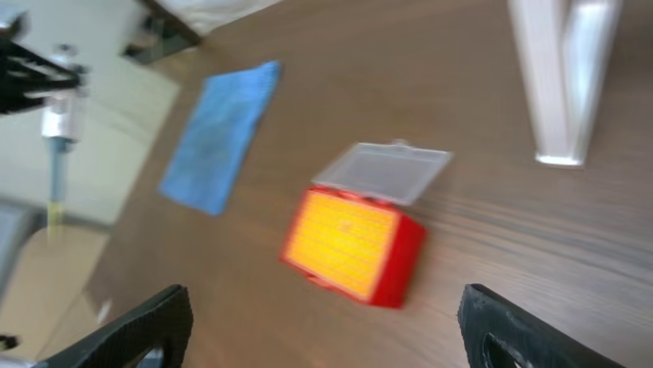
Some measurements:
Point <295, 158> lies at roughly 508 mm from the camera.
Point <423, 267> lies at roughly 318 mm from the camera.
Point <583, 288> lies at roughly 237 mm from the camera.
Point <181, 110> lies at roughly 897 mm from the camera.
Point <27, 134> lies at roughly 1251 mm from the camera.
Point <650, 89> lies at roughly 254 mm from the camera.
